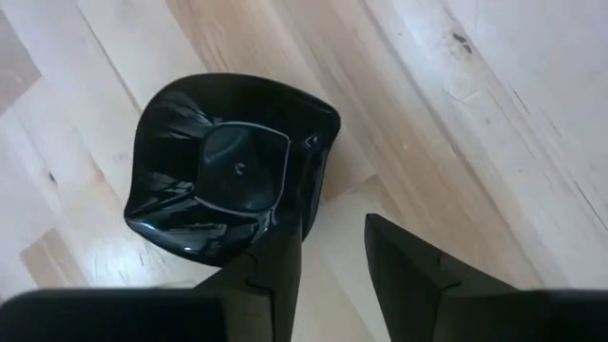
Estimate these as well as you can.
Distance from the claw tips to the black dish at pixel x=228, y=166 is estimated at 4.7 centimetres.
